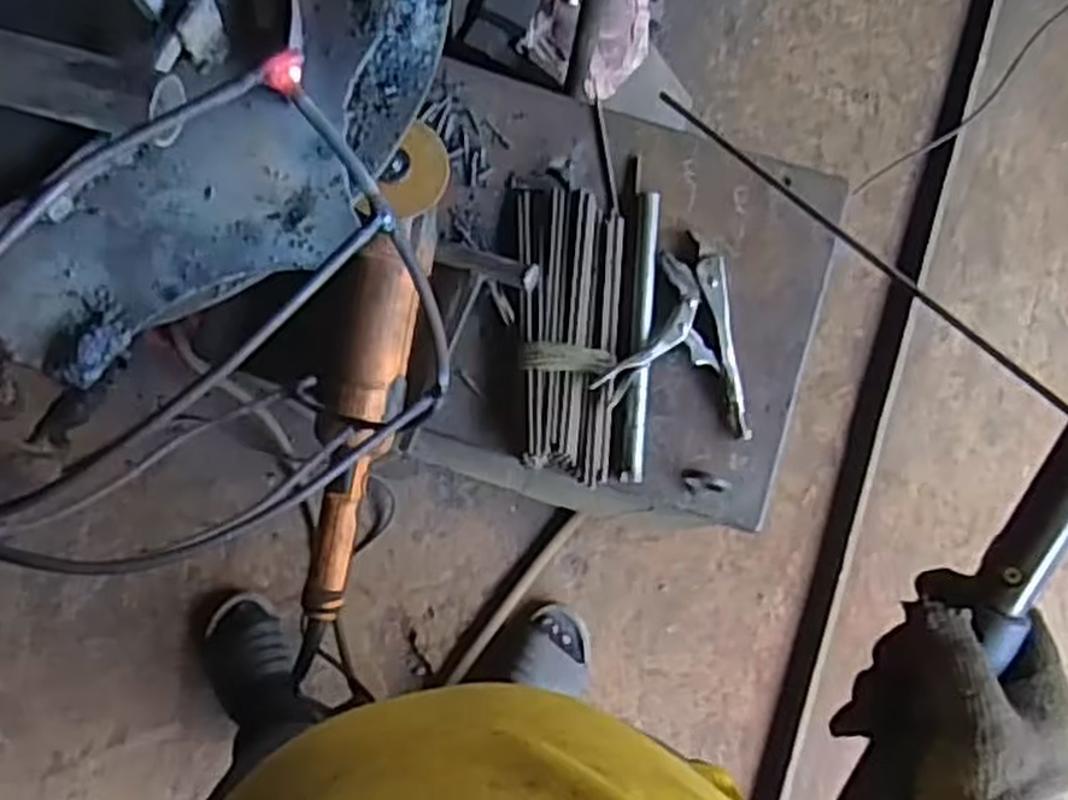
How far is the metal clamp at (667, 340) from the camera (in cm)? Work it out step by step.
Edges: (663, 251), (749, 439)
Actual size ≈ 17.4 cm
Size in the image = √((749 - 663)² + (439 - 251)²) = 207 px
Focal length ≈ 920 px
Distance from the camera = focal length × actual size / size in the image = 920 × 17.4 / 207 = 77.3 cm
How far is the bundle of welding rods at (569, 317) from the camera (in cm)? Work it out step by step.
Edges: (580, 188), (580, 482)
Actual size ≈ 24.7 cm
Size in the image = 482 - 188 = 294 px
Distance from the camera = focal length × actual size / size in the image = 920 × 24.7 / 294 = 77.3 cm
